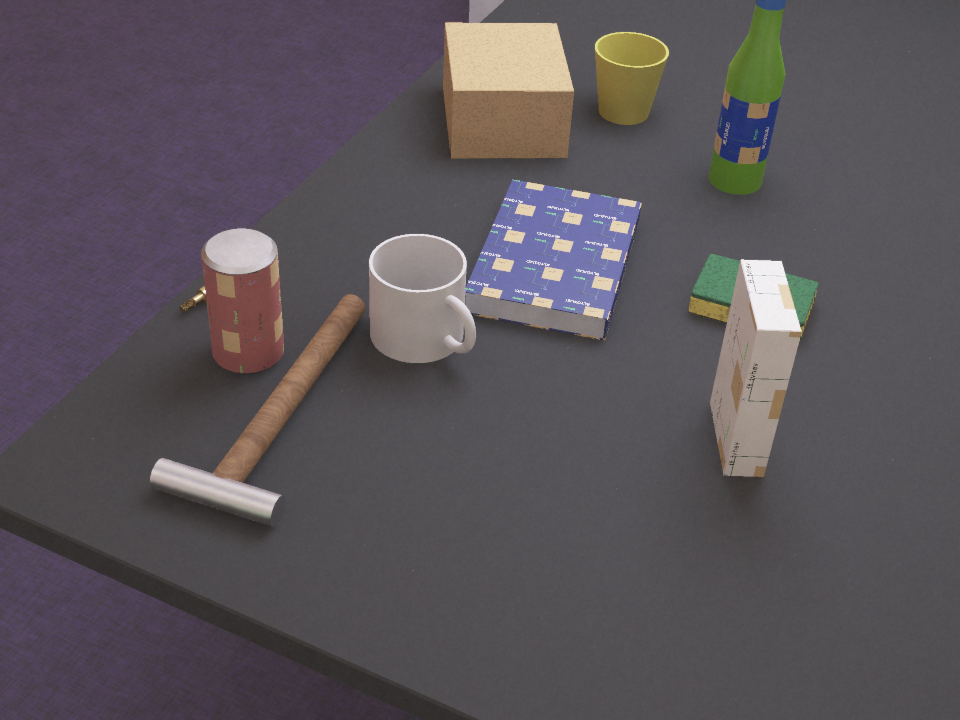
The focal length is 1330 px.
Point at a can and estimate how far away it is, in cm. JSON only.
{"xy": [243, 300], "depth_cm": 116.3}
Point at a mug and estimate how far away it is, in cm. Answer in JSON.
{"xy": [419, 312], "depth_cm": 120.7}
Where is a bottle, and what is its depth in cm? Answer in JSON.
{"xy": [750, 104], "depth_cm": 141.4}
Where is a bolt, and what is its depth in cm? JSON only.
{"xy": [194, 300], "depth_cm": 128.6}
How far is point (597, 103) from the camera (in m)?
1.626
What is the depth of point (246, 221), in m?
2.563
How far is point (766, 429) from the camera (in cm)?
111.5
